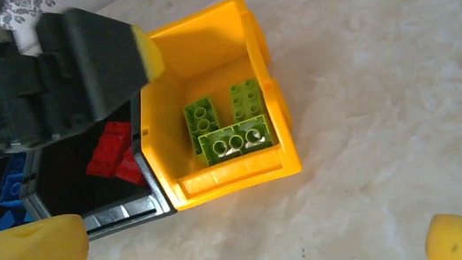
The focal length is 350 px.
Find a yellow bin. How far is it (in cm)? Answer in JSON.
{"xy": [215, 49], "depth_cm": 39.6}
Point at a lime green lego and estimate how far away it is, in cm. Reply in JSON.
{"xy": [201, 115], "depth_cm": 36.7}
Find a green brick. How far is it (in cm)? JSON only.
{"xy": [248, 104], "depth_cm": 34.9}
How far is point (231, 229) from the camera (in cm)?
31.6
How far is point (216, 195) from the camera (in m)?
0.30
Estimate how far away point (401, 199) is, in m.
0.28
